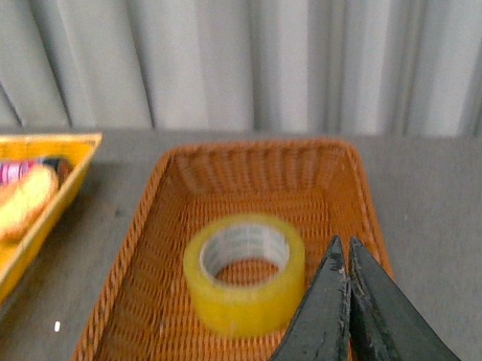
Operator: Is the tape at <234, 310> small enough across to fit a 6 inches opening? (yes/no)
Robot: yes
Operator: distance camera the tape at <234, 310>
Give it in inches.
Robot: 13.5 inches
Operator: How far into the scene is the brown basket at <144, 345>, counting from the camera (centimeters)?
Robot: 35.7 centimeters
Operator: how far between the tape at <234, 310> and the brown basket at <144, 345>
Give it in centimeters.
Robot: 9.0 centimeters
